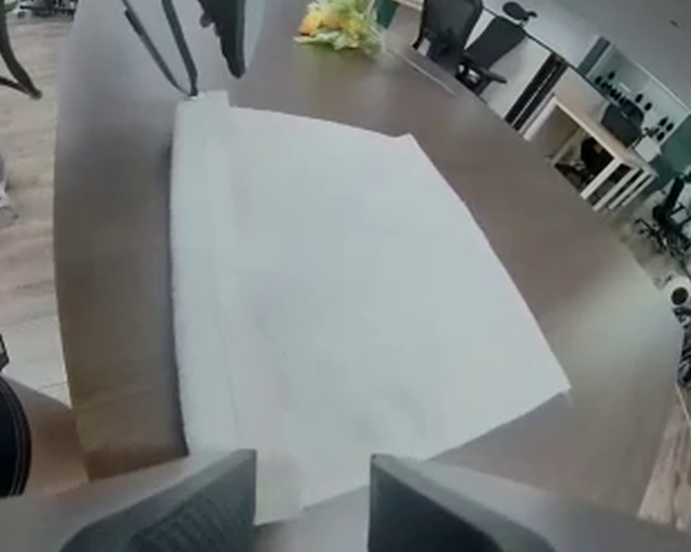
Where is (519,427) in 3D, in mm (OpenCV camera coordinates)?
(112, 95, 193)

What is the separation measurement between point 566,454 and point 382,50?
676 millimetres

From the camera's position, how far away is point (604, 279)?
1.316 feet

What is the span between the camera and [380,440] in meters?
0.153

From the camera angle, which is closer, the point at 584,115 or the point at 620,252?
the point at 620,252

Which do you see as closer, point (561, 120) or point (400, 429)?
point (400, 429)

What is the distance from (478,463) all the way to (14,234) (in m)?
1.351

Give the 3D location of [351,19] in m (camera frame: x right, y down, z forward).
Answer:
(0.017, -0.460, 0.529)

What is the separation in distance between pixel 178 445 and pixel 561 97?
3.472m

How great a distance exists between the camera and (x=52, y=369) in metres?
0.679

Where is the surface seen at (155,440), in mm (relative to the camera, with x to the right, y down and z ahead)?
(-75, 66, 114)

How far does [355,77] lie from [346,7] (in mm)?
189

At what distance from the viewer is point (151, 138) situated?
0.219 metres

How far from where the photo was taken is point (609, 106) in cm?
283.8

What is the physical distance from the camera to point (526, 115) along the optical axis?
2595 millimetres

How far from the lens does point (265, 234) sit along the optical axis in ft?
0.676

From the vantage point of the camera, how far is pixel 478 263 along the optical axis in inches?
11.21

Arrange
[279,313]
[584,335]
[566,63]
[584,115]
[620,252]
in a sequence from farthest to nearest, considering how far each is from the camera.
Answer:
[584,115] → [566,63] → [620,252] → [584,335] → [279,313]

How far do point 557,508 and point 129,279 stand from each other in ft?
0.620

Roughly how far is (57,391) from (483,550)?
990mm

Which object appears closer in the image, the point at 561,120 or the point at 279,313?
the point at 279,313

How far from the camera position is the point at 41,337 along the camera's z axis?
2.321 ft

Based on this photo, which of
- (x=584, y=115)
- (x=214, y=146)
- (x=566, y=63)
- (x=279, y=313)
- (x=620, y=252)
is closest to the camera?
(x=279, y=313)
